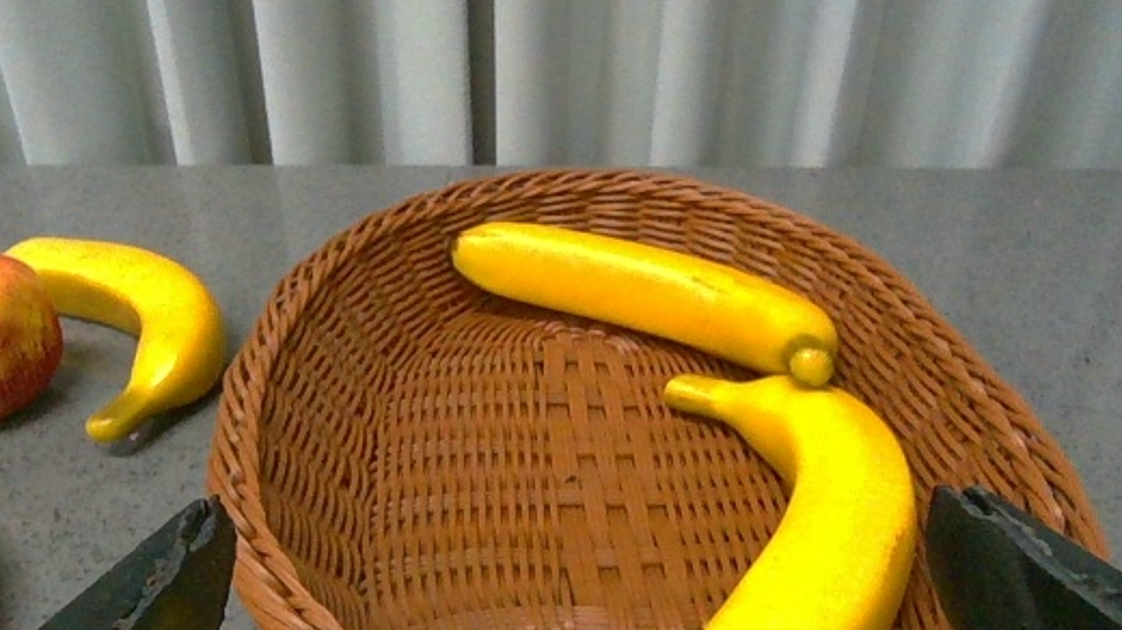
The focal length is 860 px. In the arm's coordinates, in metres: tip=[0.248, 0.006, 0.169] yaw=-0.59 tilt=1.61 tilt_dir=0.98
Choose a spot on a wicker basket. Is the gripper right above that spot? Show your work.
Wicker basket: pixel (490, 546)
Going straight down, the gripper lands: below the picture
Offset right in the picture ≈ -0.010 m
Offset up in the picture ≈ 0.146 m
Picture right, in the arm's axes = (cos(yaw), sin(yaw)) = (cos(-0.59), sin(-0.59)) = (0.831, -0.556)
Picture up, in the arm's axes = (-sin(yaw), cos(yaw)) = (0.556, 0.831)
Move = offset right · picture right + offset up · picture up = -0.010 · (0.831, -0.556) + 0.146 · (0.556, 0.831) = (0.073, 0.127) m
Goal = tip + move = (0.248, 0.006) + (0.073, 0.127) = (0.321, 0.133) m
Length of the move = √(0.073² + 0.127²) = 0.146 m
Lined up (within 0.02 m)? 0.146 ≥ 0.02, so no
